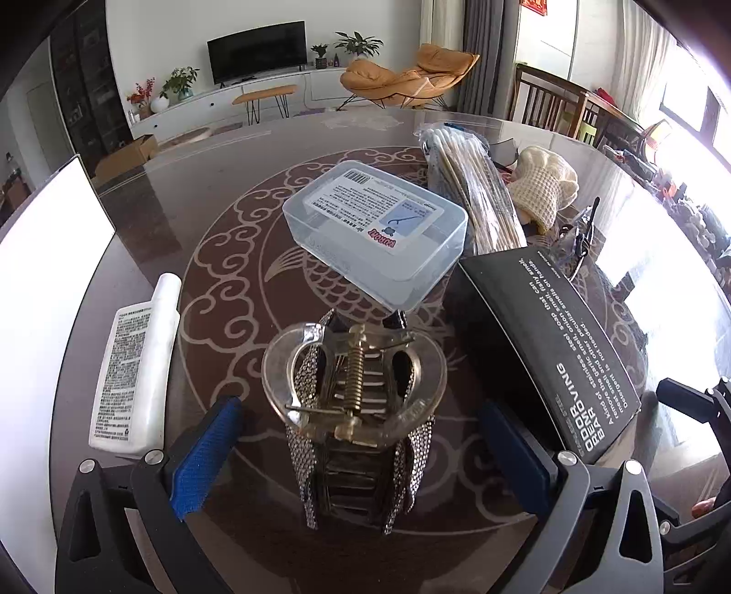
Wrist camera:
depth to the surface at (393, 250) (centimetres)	12.4
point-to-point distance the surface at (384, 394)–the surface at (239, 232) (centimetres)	16.4
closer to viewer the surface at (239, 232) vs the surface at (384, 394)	surface at (384, 394)
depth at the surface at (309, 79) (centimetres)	175.6
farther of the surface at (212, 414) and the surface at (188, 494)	surface at (212, 414)
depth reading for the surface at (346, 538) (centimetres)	8.4
